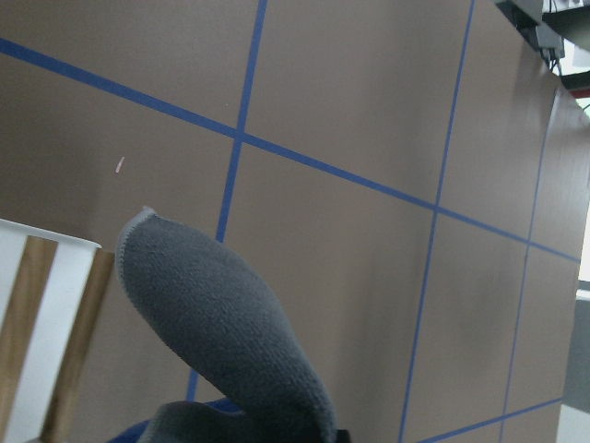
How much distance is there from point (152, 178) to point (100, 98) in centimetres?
7.9

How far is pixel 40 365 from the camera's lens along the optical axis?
1.117 feet

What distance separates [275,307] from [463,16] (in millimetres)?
730

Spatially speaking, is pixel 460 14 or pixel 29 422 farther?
pixel 460 14

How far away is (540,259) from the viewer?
1.026 m

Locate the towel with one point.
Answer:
(213, 342)

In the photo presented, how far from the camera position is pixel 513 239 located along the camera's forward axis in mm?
911

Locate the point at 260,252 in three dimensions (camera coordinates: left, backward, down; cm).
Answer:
(3.9, -47.9, 3.2)

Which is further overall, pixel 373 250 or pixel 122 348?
pixel 373 250

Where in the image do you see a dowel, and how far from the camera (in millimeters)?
[78,351], 359 millimeters

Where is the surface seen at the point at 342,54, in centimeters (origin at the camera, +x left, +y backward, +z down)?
(-5.9, -53.6, -21.1)

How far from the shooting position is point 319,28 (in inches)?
19.96

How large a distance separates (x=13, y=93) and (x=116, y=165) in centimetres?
9.0

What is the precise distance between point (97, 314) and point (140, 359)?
6.3cm

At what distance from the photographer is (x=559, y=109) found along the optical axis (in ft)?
3.374

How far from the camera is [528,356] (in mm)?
1025

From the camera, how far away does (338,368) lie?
0.582 metres

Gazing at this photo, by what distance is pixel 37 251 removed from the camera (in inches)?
13.15
